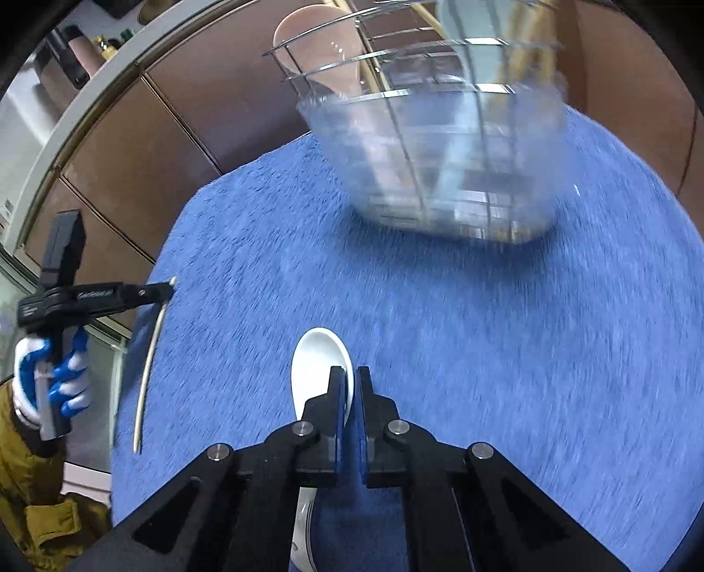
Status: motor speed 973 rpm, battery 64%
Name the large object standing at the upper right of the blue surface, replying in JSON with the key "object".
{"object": "wire basket"}

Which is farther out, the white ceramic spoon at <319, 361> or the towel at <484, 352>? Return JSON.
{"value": "white ceramic spoon"}

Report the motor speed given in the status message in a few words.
973 rpm

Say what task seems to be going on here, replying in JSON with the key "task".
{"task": "picking up utensils, probably to put them in the wire basket"}

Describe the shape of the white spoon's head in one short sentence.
The spoon's head is oval.

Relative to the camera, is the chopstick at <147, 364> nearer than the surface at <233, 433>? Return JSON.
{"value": false}

